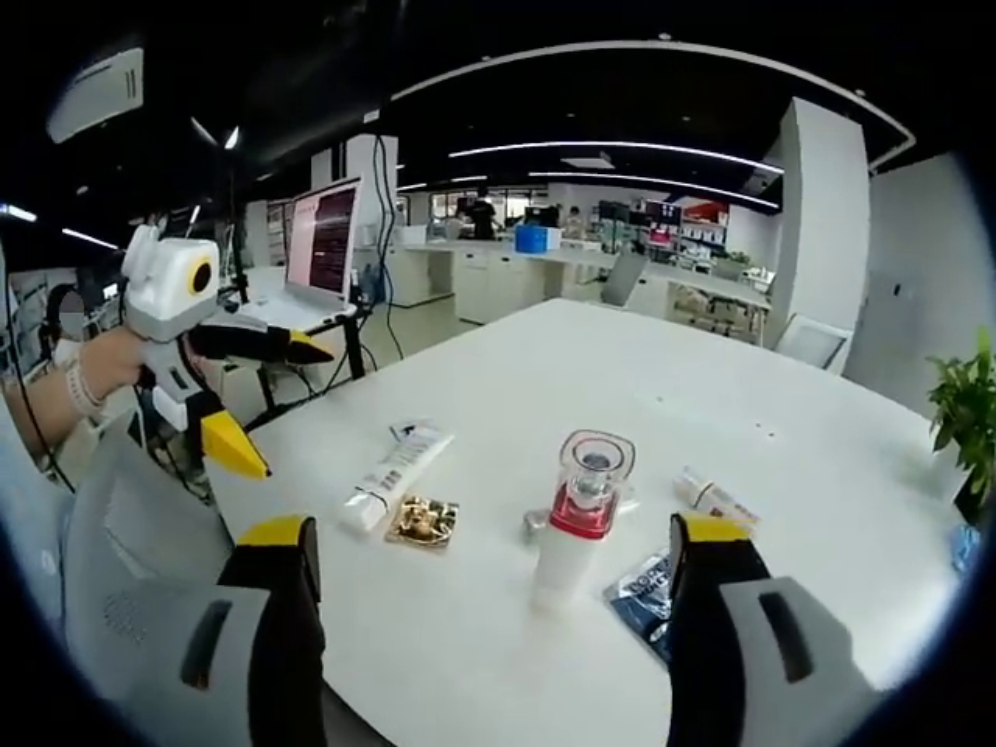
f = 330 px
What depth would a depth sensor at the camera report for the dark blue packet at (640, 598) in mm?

211 mm

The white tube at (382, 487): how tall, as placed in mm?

29 mm

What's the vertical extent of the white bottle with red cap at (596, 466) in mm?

162 mm

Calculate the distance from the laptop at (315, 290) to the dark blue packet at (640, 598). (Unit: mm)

709 mm

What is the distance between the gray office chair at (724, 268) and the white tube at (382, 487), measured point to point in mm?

4356 mm

